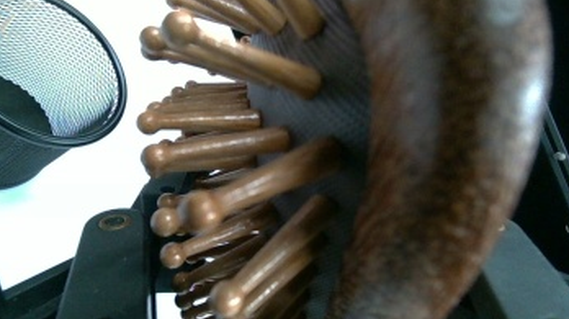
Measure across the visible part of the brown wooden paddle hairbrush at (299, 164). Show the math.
Real span ≈ 5.9 cm
Edges: (146, 164), (528, 164)
Span in pixels = 528 - 146 = 382 px
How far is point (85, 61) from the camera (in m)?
0.22
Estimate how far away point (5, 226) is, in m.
0.23
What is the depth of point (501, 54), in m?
0.04
